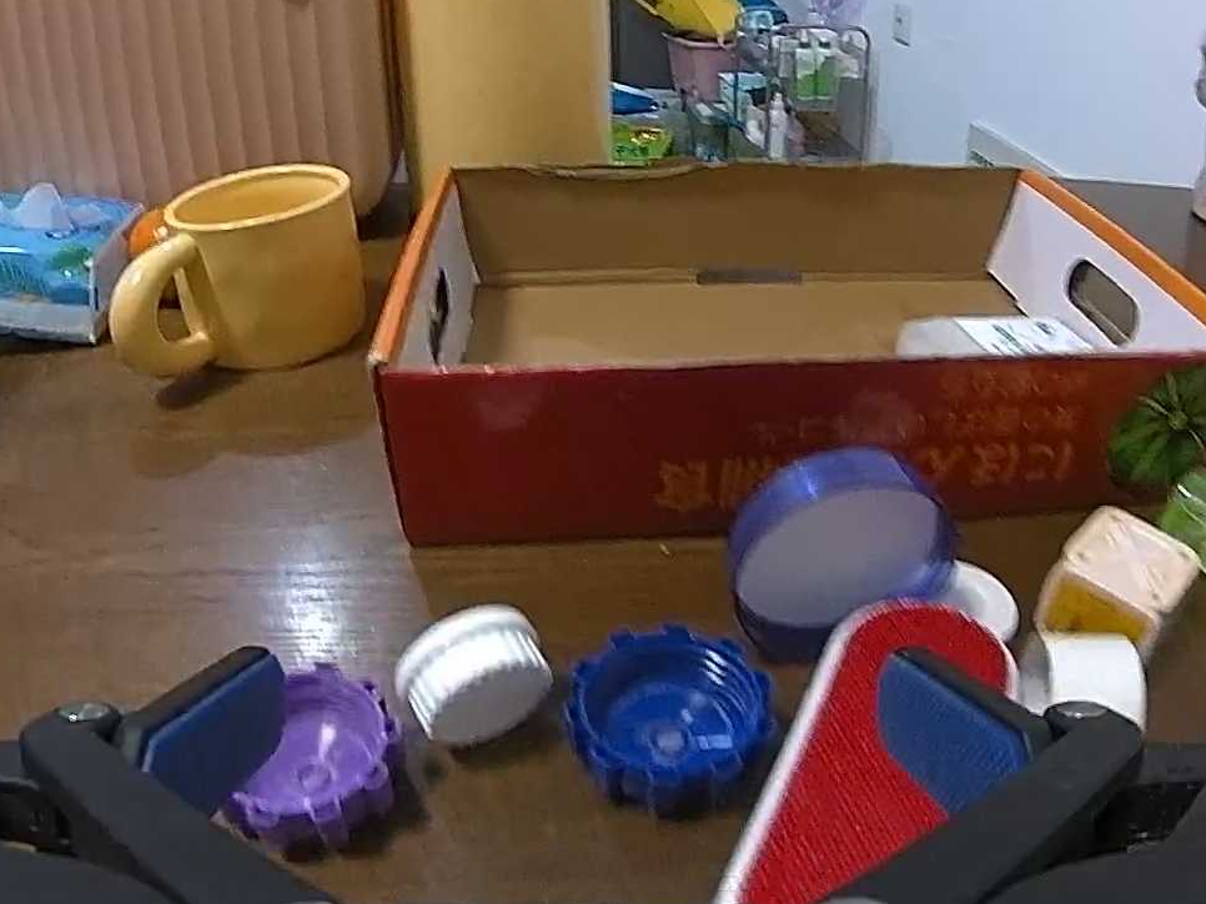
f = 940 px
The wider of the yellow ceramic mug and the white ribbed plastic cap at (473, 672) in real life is the yellow ceramic mug.
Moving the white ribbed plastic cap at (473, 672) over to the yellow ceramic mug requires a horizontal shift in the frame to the left.
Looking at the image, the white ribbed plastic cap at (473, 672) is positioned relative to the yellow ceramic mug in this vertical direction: down.
